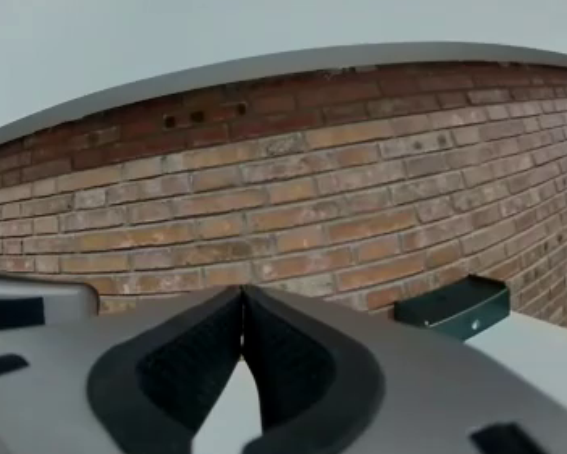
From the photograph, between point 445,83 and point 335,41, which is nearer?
point 335,41

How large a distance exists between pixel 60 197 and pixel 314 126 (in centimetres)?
76.0

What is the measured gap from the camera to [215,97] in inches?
22.16

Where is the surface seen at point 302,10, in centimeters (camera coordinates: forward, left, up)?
(43.1, -6.6, 49.3)

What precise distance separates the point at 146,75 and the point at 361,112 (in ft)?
1.792

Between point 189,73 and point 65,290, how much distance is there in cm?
50.2

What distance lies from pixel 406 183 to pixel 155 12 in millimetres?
789

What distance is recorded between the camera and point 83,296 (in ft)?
0.389

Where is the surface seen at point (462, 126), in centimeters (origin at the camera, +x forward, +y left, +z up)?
(62.1, -54.6, 26.4)

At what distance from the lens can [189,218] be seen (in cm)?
57.4

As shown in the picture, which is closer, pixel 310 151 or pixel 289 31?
pixel 289 31

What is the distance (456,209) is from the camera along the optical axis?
2.047ft

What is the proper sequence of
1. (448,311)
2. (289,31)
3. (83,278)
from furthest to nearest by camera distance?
1. (83,278)
2. (448,311)
3. (289,31)

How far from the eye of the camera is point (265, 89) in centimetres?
57.2

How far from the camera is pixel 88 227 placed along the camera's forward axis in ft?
1.814

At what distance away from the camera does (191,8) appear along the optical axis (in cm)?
41.0

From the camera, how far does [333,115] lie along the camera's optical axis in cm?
58.9

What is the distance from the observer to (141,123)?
55.0cm

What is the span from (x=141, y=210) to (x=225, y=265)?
0.847 feet

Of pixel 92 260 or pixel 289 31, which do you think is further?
pixel 92 260

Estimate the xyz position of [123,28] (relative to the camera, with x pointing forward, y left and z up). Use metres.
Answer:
(0.398, 0.398, 0.489)

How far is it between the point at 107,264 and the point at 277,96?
2.109ft

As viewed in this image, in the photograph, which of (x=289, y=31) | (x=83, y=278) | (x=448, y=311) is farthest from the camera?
(x=83, y=278)
